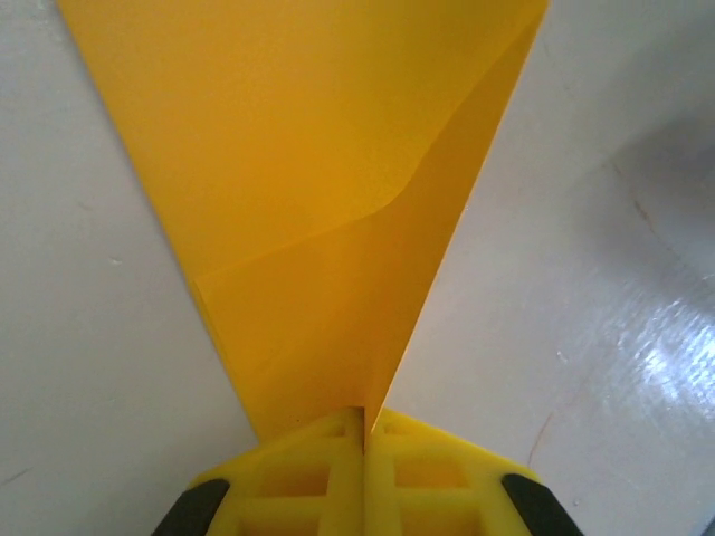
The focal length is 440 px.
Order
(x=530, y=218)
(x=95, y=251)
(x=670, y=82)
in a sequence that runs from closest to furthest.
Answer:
(x=95, y=251) < (x=530, y=218) < (x=670, y=82)

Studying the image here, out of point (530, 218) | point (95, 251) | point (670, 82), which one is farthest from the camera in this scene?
point (670, 82)

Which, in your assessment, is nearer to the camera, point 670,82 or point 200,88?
point 200,88

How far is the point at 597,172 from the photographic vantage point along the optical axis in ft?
0.47

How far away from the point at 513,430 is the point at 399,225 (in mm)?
73

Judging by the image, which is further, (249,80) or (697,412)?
(697,412)

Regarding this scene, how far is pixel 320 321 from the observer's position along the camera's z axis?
10.7 centimetres

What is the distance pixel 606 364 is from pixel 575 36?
0.11 m

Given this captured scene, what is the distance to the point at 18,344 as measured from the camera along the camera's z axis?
0.273 ft

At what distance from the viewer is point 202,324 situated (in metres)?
0.10

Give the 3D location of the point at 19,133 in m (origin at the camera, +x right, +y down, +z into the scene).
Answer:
(-0.064, -0.025, 0.082)

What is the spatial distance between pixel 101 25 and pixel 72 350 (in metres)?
0.07

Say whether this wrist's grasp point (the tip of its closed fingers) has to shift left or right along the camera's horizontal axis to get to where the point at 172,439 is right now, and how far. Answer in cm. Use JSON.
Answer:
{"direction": "left", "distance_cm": 4.2}

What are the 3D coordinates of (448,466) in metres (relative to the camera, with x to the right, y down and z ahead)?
(0.015, 0.032, 0.070)

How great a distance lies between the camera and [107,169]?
8.8 centimetres

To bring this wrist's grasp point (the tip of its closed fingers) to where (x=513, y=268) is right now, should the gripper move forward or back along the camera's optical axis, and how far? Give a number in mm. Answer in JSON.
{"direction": "forward", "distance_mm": 37}

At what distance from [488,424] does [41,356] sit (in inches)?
4.45

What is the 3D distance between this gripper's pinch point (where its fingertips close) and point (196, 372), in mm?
39

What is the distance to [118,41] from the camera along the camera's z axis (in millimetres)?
88

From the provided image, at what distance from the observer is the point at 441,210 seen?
0.12 m

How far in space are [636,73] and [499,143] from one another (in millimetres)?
66

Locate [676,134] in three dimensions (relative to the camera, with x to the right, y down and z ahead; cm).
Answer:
(11.7, -4.9, 15.9)

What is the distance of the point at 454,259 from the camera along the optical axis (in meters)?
0.12

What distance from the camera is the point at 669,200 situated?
159mm

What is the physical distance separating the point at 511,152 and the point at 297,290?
0.247ft

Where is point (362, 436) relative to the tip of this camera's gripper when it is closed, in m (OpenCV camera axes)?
(-0.001, -0.005, -0.017)

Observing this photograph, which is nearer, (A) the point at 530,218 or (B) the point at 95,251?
(B) the point at 95,251
